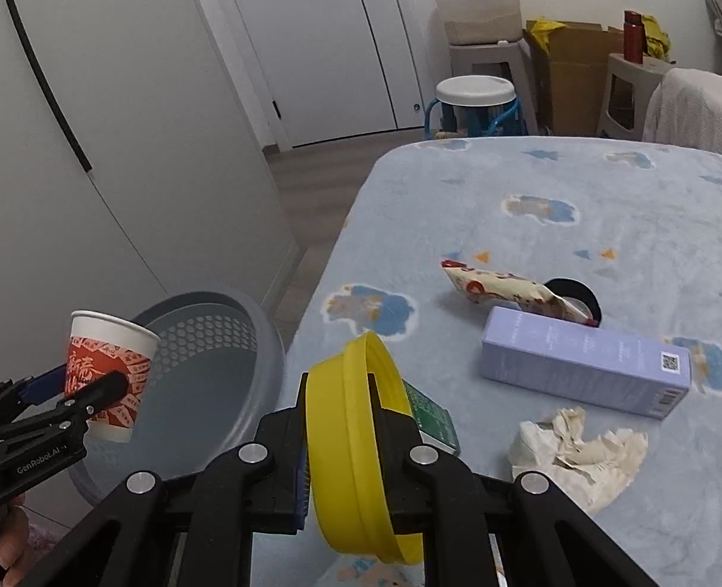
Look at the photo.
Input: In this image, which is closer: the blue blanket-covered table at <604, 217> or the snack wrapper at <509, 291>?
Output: The snack wrapper.
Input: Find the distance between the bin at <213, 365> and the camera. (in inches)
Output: 17.8 inches.
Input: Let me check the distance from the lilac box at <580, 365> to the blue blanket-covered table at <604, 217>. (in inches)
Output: 9.3 inches.
